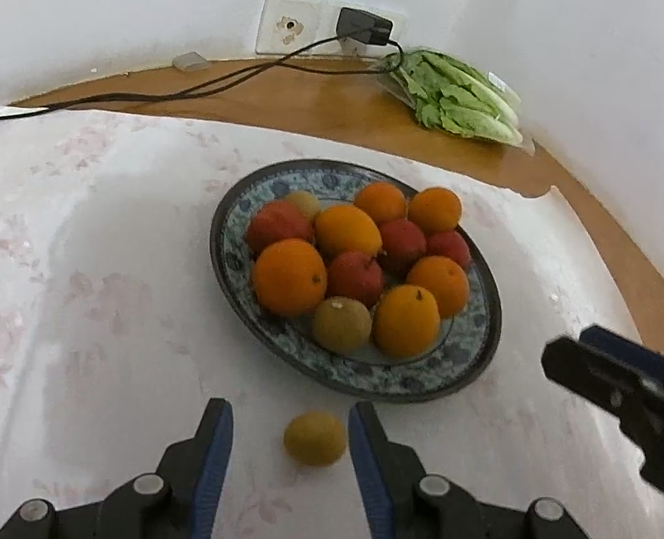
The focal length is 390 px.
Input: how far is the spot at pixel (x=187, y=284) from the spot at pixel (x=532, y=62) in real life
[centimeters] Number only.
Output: 68
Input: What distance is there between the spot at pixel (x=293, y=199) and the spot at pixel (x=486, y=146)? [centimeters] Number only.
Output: 36
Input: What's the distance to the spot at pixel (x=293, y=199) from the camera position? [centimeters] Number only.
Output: 22
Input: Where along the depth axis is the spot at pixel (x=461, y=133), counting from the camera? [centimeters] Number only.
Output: 45
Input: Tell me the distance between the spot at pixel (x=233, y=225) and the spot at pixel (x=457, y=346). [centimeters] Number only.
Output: 14
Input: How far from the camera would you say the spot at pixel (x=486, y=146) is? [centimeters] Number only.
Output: 48
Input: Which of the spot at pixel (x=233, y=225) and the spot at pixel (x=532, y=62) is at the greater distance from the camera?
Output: spot at pixel (x=532, y=62)
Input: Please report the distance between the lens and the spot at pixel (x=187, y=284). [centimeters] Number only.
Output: 19
